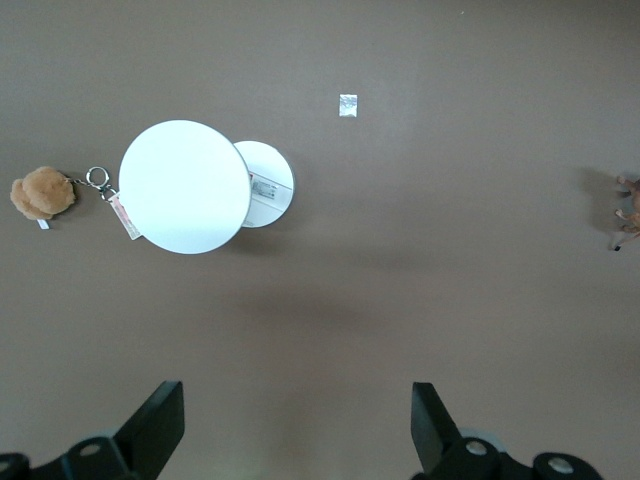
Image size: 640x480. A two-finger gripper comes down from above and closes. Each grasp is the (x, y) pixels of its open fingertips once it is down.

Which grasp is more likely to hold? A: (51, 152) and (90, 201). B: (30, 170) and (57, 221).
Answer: B

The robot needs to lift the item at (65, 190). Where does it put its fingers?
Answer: [[38, 165], [56, 220]]

